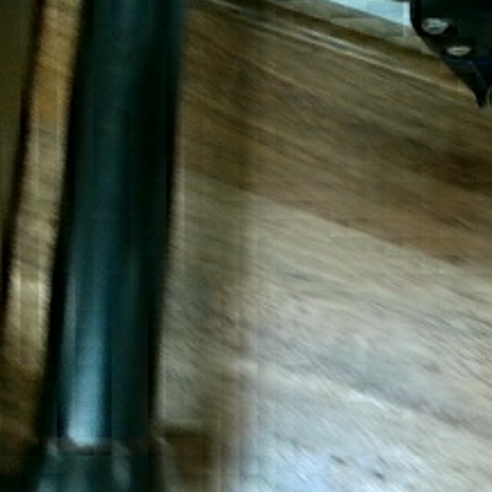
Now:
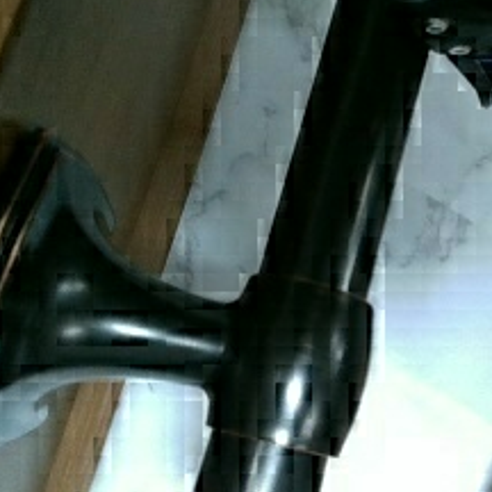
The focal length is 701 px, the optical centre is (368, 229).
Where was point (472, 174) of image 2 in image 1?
out of view
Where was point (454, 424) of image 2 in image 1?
out of view
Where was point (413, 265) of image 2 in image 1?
out of view
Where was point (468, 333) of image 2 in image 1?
out of view
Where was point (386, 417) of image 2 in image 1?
out of view
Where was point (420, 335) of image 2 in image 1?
out of view
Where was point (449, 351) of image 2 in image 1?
out of view
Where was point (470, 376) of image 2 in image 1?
out of view
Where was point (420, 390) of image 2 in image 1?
out of view
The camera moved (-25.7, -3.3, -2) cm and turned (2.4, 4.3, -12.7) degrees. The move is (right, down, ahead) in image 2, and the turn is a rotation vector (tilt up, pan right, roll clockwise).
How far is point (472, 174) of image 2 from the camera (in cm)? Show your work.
In image 1: out of view, so can't triangulate
Estimated depth: about 22.3 cm
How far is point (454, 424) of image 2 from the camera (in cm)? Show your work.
In image 1: out of view, so can't triangulate
Estimated depth: about 20.3 cm
